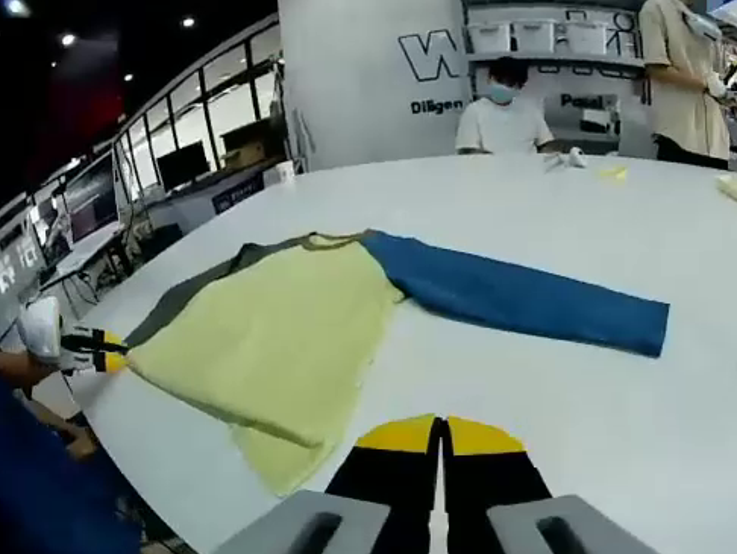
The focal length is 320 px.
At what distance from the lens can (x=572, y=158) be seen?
72.2cm

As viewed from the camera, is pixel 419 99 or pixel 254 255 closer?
pixel 254 255

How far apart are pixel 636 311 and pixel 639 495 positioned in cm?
19.6

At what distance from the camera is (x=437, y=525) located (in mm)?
144

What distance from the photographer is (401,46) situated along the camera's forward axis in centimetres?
225.2

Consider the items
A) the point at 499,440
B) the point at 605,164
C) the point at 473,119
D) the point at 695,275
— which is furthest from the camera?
the point at 473,119

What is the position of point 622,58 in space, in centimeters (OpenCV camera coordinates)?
(152.7, -141.8, 118.4)

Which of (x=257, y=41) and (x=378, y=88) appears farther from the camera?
(x=257, y=41)

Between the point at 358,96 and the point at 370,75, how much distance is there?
0.747 feet

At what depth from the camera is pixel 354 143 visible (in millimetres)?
2828

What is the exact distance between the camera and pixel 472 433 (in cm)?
9.1

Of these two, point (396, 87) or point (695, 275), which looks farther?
point (396, 87)

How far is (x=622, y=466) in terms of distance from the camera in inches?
5.15

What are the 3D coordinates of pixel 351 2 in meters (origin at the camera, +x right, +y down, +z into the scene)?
(-0.305, -2.437, 2.099)

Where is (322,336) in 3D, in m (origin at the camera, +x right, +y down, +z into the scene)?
(-0.050, 0.062, 0.333)

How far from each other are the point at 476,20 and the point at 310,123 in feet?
5.840

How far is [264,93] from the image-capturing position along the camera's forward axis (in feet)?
11.206

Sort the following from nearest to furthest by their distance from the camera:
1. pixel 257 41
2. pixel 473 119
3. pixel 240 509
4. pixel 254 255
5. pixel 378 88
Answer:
1. pixel 240 509
2. pixel 254 255
3. pixel 473 119
4. pixel 378 88
5. pixel 257 41

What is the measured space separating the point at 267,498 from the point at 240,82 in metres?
4.542

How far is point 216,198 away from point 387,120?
162.5cm

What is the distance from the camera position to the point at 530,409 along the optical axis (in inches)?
7.88

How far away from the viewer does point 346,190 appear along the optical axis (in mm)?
877

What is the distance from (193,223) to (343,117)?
164.1cm
